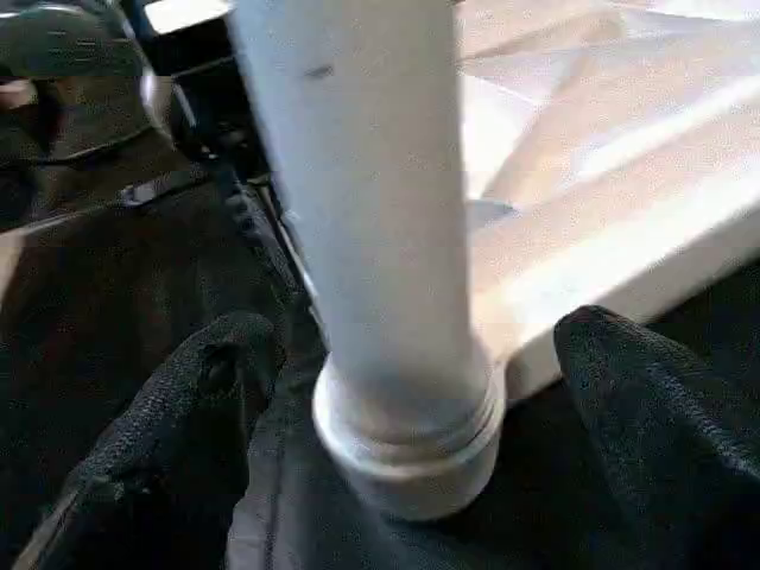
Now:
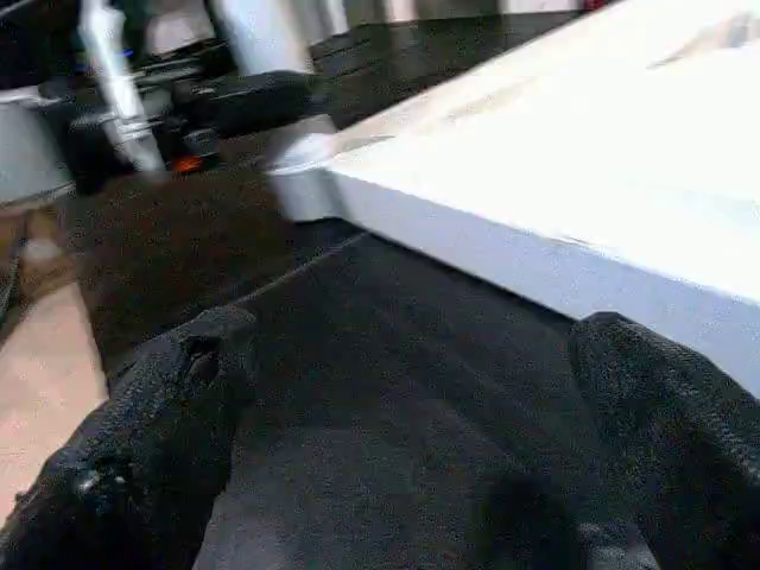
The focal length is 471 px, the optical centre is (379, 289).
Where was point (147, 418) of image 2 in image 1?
on the gripper
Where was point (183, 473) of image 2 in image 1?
on the gripper
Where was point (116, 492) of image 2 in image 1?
on the gripper
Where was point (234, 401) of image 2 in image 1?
on the gripper
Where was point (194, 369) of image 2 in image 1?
on the gripper
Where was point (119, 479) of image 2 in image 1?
on the gripper
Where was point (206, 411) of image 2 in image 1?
on the gripper
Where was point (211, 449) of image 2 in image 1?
on the gripper
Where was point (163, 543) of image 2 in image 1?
on the gripper
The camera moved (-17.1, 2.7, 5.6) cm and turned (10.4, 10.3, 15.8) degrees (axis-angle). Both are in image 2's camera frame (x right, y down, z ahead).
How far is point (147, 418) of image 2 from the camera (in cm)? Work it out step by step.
Match in image 1: it moves with the camera, so can't triangulate
Estimated depth ≈ 6.1 cm
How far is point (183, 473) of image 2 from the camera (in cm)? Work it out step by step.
Match in image 1: it moves with the camera, so can't triangulate
Estimated depth ≈ 6.8 cm
